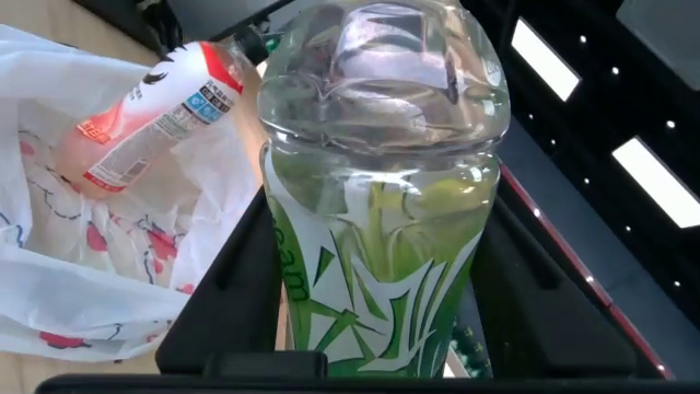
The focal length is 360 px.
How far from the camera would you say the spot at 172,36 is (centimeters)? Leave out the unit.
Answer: 74.5
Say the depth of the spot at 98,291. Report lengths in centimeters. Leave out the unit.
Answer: 24.0
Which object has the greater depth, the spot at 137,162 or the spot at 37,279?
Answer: spot at 137,162
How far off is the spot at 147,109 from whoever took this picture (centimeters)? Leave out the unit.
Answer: 29.9
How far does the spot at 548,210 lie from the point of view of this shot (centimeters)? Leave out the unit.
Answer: 190.9
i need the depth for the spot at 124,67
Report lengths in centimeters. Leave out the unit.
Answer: 33.1
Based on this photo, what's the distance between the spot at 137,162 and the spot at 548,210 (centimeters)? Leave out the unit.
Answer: 203.0
